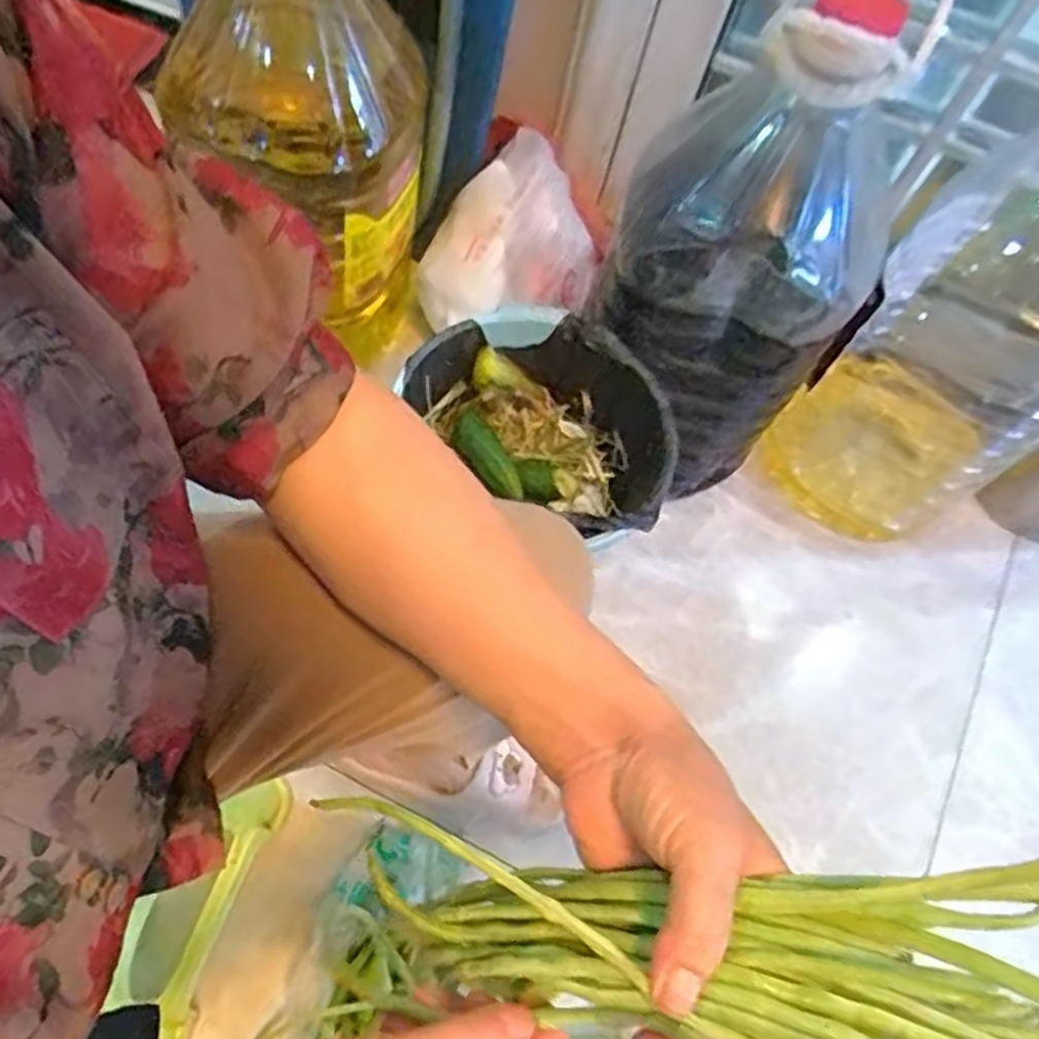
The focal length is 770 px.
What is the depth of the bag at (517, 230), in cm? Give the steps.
Edges: (520, 128), (520, 306)
Actual span ≈ 22.2 cm
Apparent span = 306 - 128 = 178 px
Depth = focal length * actual span / apparent span = 770 * 22.2 / 178 = 96.0 cm
